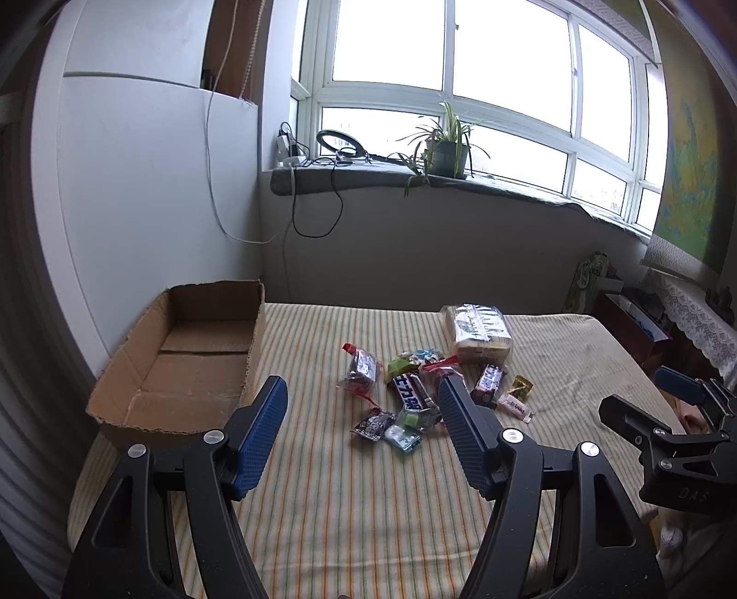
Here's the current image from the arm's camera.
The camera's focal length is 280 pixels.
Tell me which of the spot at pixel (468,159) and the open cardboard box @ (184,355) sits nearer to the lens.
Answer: The open cardboard box @ (184,355).
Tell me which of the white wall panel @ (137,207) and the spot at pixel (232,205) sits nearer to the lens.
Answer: The white wall panel @ (137,207).
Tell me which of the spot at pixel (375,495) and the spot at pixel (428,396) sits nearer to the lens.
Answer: The spot at pixel (375,495).
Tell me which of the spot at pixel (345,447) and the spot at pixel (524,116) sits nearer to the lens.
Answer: The spot at pixel (345,447).
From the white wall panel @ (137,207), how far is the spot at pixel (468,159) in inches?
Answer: ~33.0 in.
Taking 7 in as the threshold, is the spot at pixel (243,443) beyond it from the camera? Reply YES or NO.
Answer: NO.
